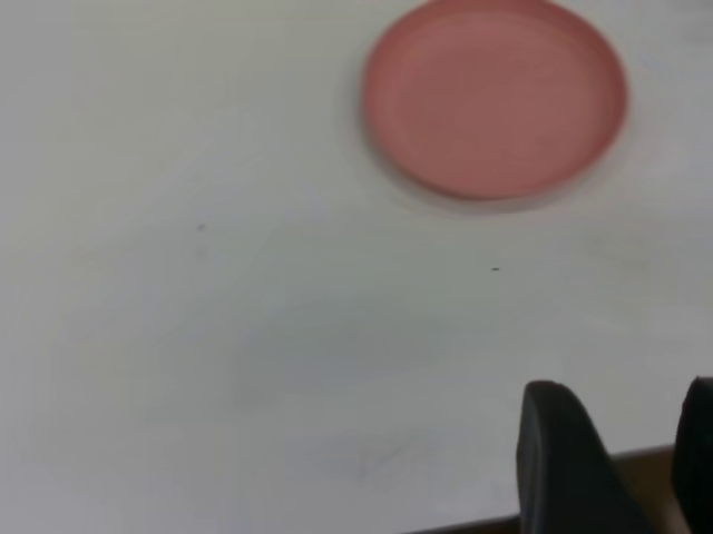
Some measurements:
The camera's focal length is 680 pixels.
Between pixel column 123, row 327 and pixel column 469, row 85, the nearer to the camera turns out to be pixel column 123, row 327.
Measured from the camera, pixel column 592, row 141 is 50.8 cm away.
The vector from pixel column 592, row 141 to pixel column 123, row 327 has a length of 35.9 cm.
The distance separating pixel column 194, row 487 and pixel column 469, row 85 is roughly 35.5 cm.
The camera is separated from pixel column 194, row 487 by 41.3 cm.
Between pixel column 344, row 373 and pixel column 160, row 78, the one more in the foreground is pixel column 344, row 373.
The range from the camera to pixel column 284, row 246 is 48.2 cm.
